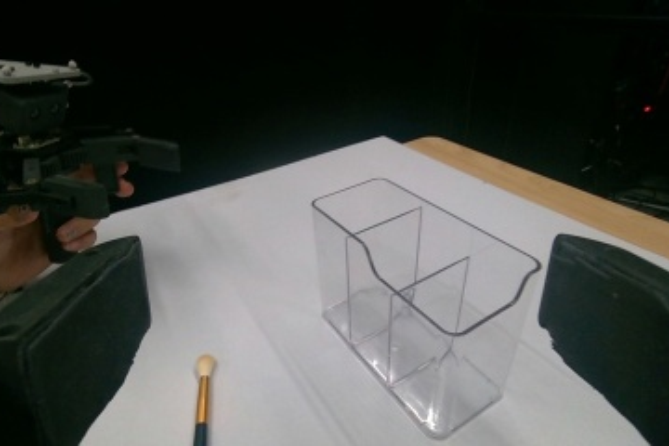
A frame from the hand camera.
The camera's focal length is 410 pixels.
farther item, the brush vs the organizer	The brush
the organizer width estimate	5.2 in
